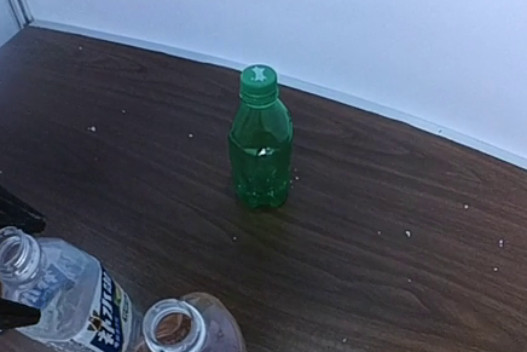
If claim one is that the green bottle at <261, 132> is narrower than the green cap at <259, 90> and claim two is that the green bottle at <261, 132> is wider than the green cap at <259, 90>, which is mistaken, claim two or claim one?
claim one
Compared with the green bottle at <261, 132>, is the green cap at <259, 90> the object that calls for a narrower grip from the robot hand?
yes
